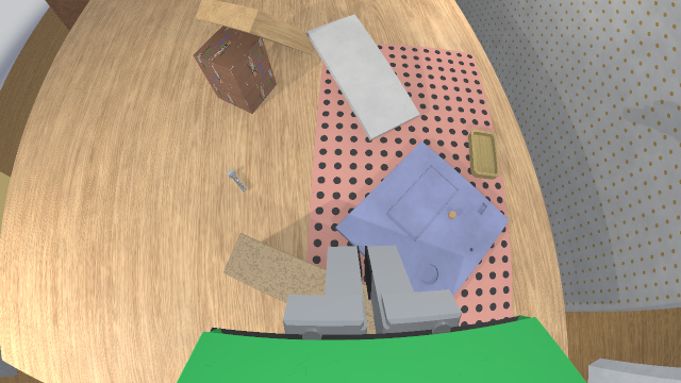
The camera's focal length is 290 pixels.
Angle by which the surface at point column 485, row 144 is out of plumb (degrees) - 89 deg
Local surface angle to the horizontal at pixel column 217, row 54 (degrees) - 0 deg
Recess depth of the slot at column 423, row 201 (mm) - 3 millimeters
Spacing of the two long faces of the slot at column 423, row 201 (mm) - 49 millimeters
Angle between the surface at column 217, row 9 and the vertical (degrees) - 52 deg
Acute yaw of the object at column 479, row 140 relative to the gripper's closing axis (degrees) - 83 deg
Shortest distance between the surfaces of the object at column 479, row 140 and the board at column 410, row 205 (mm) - 19 millimeters
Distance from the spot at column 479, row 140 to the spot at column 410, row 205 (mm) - 151 millimeters
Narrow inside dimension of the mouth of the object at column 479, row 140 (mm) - 33 millimeters
